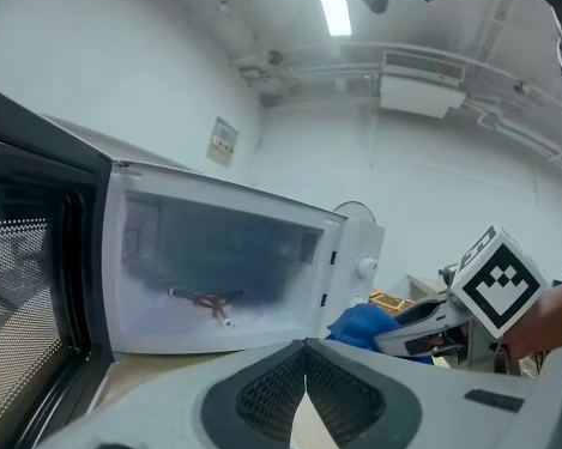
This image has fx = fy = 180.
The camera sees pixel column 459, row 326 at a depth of 4.3 inches.
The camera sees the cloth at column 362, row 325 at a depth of 7.5 inches.
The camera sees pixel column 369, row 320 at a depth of 7.5 inches.
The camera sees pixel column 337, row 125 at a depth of 95.0 inches.
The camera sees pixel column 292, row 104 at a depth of 108.2 inches.
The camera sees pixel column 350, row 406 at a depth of 2.0 inches.
